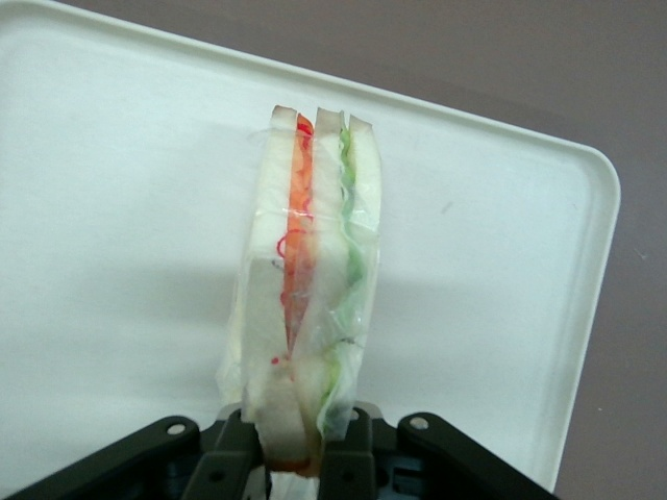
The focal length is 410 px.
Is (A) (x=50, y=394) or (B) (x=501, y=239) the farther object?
(B) (x=501, y=239)

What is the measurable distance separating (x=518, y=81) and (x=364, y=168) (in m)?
0.182

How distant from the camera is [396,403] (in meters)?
0.261

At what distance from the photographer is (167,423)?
0.368ft

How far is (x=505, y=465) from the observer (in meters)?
0.093

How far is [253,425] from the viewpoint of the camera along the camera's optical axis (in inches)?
4.43

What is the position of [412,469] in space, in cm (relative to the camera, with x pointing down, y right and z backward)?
(5.5, 1.9, -10.3)

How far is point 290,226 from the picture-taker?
0.382 ft

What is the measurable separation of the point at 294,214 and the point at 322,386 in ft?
0.163

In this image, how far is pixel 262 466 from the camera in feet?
0.356

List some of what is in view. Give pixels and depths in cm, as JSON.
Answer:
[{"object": "tray", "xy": [103, 209], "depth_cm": 21.1}, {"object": "sandwich", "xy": [313, 270], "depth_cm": 11.2}]

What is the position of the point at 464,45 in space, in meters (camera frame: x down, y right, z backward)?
(-0.129, 0.078, -0.246)

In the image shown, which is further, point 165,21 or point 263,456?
point 165,21

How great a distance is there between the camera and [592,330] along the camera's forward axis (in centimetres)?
29.1

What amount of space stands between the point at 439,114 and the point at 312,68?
0.080 meters

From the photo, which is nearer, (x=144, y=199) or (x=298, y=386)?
(x=298, y=386)

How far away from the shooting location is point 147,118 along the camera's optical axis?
0.211 metres

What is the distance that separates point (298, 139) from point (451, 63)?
6.13 inches
